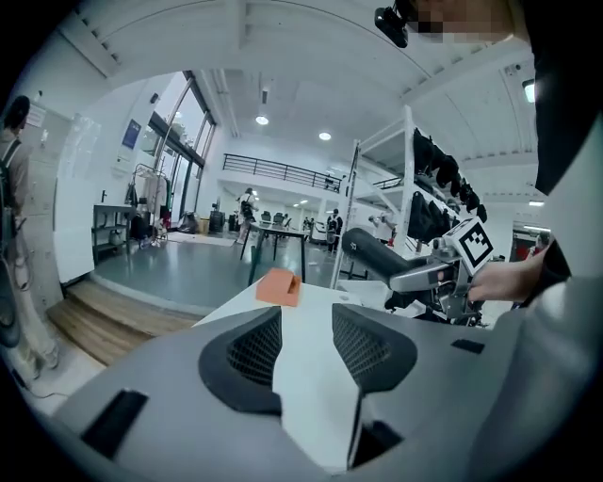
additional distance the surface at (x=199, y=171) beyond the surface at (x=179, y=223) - 0.9 metres
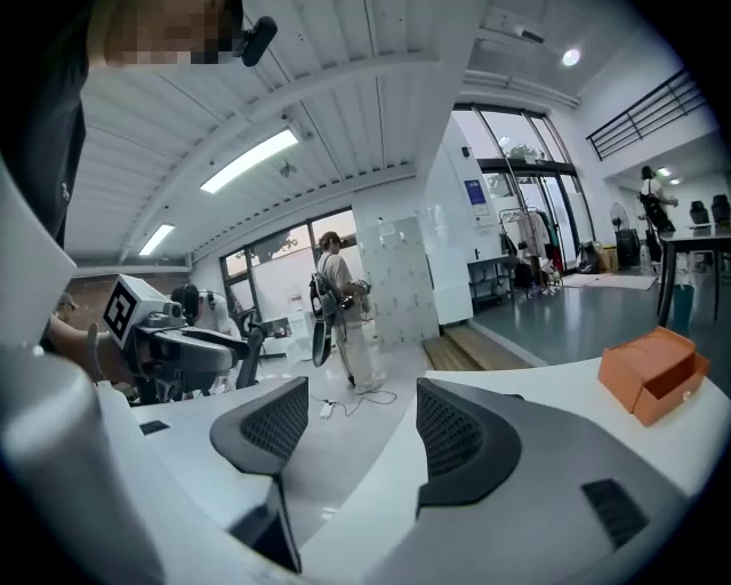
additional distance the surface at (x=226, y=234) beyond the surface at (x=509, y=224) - 0.6 metres
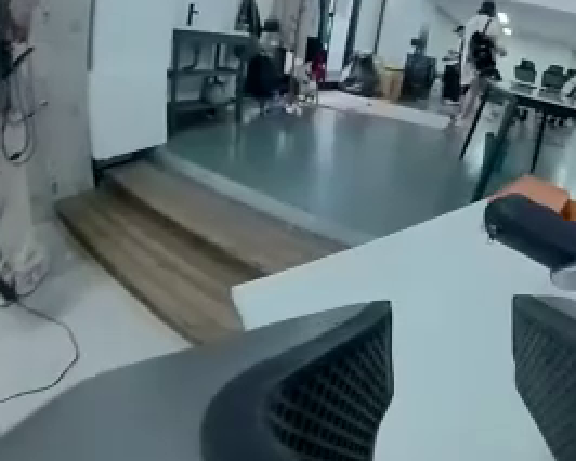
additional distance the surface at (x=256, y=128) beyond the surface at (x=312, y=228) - 1.1 metres
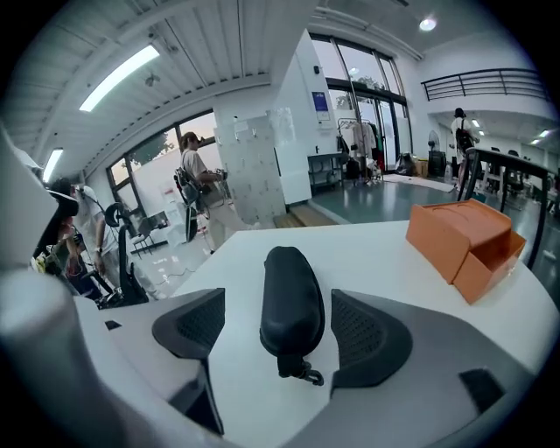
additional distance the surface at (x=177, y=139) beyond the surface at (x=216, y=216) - 0.7 metres
